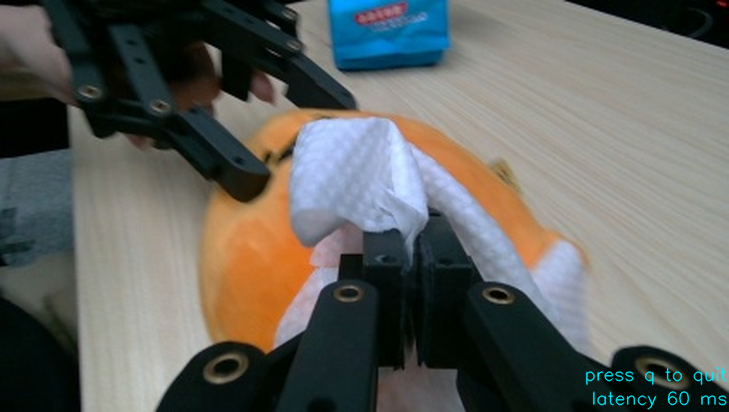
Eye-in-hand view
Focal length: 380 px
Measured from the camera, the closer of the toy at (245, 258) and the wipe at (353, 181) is the wipe.
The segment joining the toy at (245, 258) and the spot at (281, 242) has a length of 13 mm.
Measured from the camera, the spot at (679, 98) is 318 mm away.
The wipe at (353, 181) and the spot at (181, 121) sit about 87 mm from each other.
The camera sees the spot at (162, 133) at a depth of 138 mm.
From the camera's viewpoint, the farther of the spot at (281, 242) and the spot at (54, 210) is the spot at (54, 210).
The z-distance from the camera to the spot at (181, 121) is 138 mm.
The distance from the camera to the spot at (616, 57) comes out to 377 mm.
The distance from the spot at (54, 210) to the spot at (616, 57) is 1489 mm.
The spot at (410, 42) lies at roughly 350 mm from the camera.
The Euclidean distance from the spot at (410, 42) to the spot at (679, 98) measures 238 mm.
